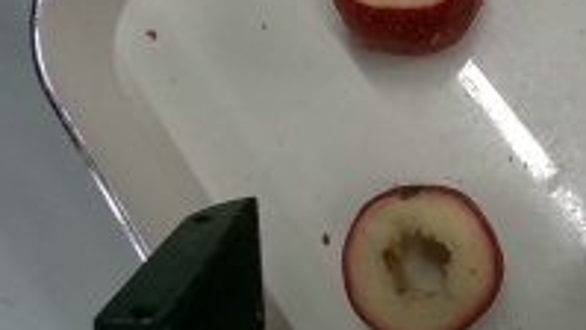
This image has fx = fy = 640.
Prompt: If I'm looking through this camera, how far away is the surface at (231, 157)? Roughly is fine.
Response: 14 cm

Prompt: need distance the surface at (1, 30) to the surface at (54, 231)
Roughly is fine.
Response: 5 cm

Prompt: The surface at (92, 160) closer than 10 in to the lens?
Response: yes

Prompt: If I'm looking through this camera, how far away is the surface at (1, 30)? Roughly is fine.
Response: 17 cm

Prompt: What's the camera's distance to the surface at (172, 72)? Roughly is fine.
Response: 15 cm

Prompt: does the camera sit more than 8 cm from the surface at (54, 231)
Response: yes

